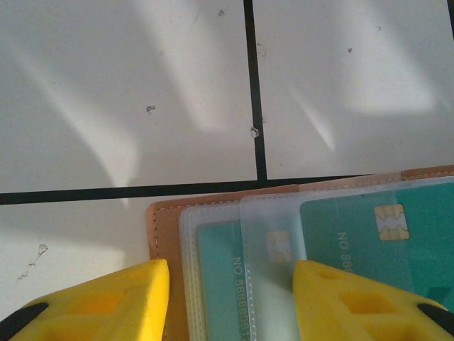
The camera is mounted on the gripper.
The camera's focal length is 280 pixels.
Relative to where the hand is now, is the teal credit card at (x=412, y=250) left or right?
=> Pretty sure it's right.
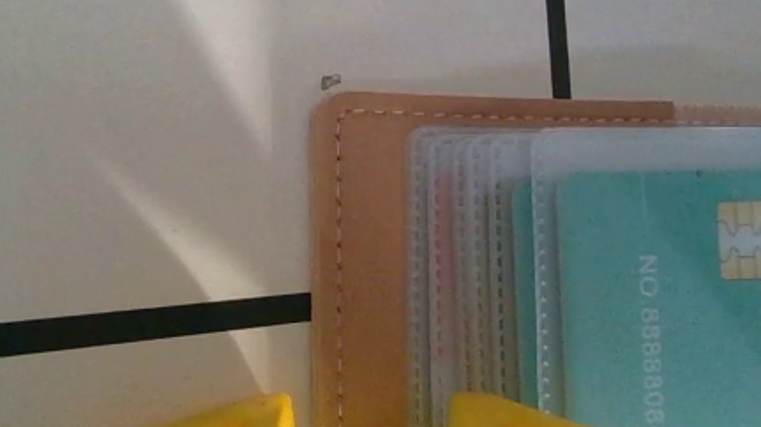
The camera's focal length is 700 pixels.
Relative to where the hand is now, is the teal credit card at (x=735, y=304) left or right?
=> Pretty sure it's right.
